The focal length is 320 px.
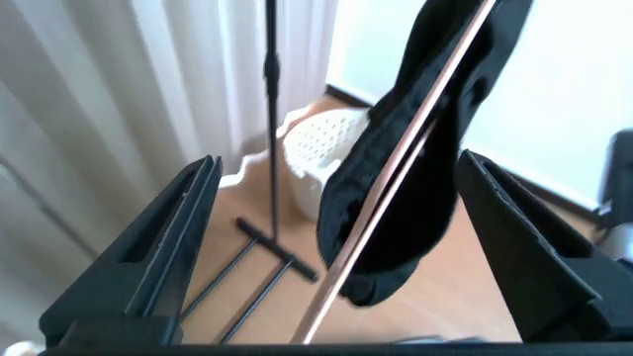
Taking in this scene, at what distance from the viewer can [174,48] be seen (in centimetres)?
92.1

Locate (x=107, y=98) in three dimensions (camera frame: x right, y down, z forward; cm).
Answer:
(-54.7, -21.7, 83.8)

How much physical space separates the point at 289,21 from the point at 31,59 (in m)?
0.90

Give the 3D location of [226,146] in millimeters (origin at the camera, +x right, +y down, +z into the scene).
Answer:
(-384, -147, 1395)

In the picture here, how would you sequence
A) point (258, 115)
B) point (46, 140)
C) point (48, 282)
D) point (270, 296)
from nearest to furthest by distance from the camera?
point (46, 140) < point (48, 282) < point (270, 296) < point (258, 115)

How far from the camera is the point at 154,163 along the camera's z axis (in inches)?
43.40

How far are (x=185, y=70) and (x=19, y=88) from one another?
0.43 metres

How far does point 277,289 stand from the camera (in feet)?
3.96

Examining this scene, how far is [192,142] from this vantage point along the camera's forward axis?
1204 mm

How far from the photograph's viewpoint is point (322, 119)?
4.554 ft

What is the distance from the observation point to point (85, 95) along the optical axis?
0.78m

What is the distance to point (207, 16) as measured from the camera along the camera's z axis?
95.1cm

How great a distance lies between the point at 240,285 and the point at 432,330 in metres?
0.71

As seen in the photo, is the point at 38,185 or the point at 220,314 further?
the point at 220,314

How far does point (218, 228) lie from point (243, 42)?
743 millimetres

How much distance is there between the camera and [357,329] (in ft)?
3.69

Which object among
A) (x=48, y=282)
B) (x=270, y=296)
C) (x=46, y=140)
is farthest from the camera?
(x=270, y=296)

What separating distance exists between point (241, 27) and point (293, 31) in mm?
324

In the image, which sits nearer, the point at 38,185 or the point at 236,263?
the point at 38,185

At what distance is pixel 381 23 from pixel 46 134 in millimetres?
1323

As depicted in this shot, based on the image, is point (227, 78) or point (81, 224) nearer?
point (81, 224)

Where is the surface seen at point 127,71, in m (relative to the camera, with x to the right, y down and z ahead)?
(-0.495, -0.287, 0.838)

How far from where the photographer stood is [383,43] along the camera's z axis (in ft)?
5.00
